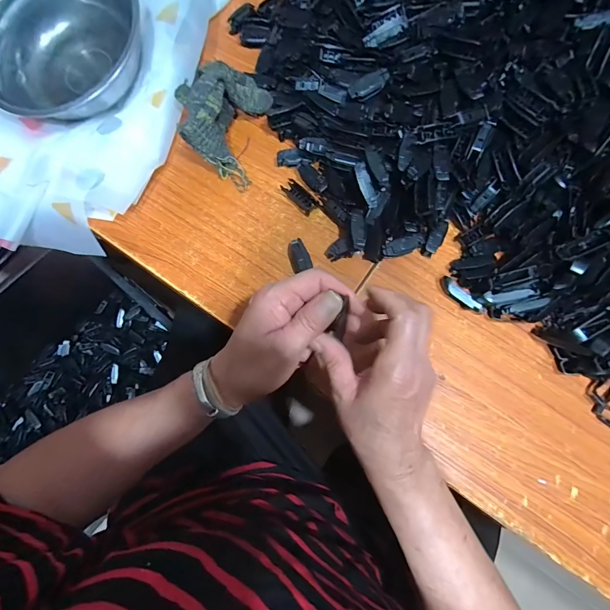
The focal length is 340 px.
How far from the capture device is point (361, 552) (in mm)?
336

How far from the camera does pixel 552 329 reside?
35.8cm

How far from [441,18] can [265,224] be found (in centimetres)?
29.8

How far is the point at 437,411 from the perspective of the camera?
13.65 inches

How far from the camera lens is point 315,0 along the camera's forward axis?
17.41 inches

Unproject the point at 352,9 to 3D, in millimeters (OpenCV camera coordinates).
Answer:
(58, -358, 417)

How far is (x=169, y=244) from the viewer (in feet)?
1.293

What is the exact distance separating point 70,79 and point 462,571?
2.200 ft

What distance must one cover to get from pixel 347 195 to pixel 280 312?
0.650 ft

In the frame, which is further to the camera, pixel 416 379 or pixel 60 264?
pixel 60 264

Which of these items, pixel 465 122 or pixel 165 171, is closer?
pixel 465 122

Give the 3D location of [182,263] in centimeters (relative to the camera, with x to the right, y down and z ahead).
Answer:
(-13.7, -4.6, 38.7)

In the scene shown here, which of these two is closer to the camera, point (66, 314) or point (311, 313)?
point (311, 313)

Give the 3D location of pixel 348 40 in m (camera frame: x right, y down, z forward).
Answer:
(0.052, -0.318, 0.414)

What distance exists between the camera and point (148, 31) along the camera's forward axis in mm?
420

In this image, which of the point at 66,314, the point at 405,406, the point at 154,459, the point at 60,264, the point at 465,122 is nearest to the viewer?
the point at 405,406

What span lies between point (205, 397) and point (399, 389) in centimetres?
14.4

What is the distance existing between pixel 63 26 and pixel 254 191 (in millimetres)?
319

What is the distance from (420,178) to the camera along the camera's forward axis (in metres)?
0.349

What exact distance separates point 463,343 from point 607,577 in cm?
23.4

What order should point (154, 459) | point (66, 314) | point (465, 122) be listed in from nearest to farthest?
point (154, 459) < point (465, 122) < point (66, 314)

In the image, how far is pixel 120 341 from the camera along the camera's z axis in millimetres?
890

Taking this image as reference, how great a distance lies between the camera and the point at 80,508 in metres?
0.268
